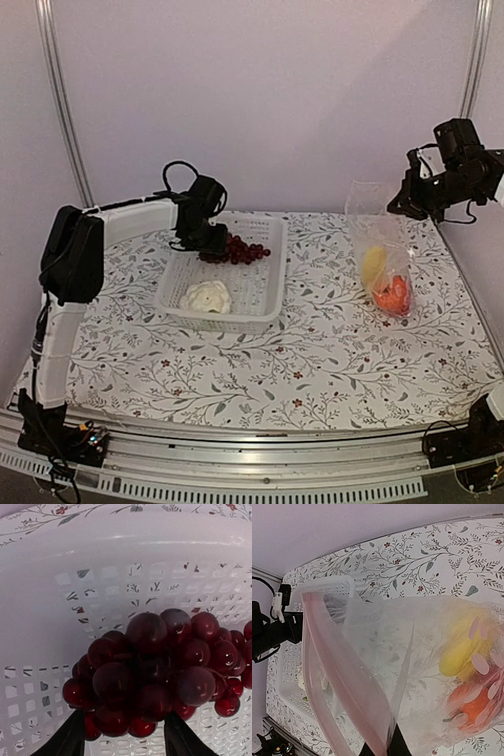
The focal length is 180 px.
The distance from the camera to the zip-top bag at (423, 661) is 35.4 cm.
The range offset of the spot at pixel (304, 721) beyond the spot at pixel (482, 642) is 24.7 cm.
In camera coordinates, the spot at pixel (277, 726) has a depth of 63.1 cm.
Going straight from the spot at pixel (330, 565) to the zip-top bag at (423, 661) covers 45.7 cm.
The estimated depth of the spot at pixel (484, 747) from the camera is 25.4 cm.
Along the camera's viewing axis, the spot at pixel (371, 532) is 49.2 cm out.
